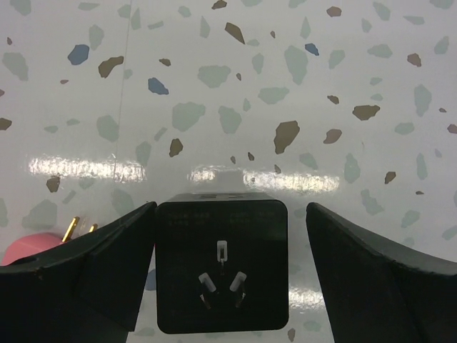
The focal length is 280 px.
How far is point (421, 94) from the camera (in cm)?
19.5
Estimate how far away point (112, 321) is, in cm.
9.7
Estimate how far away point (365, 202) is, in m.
0.190
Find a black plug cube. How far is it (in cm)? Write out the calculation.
Pixel: (221, 249)
Endpoints: (156, 264), (287, 262)
Span in pixels = √((287 − 156)² + (264 − 262)²) = 131 px
Actual span ≈ 5.8 cm
Distance = focal length × actual span ÷ span in pixels = 280 × 5.8 ÷ 131 = 12.4 cm
